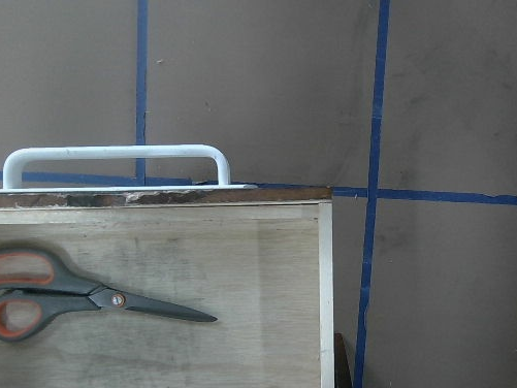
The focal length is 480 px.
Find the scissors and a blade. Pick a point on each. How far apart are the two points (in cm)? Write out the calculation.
Scissors: at (44, 291), depth ~ 39.1 cm
Blade: at (108, 298), depth ~ 38.9 cm
Offset across the image ~ 5.4 cm
Depth offset = 39.1 - 38.9 = 0.2 cm
Distance = sqrt(offset across the image**2 + depth offset**2) = sqrt(5.4**2 + 0.2**2) = 5.4 cm
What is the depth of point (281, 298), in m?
0.394
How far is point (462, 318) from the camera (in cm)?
51.6
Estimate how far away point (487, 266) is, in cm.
50.8
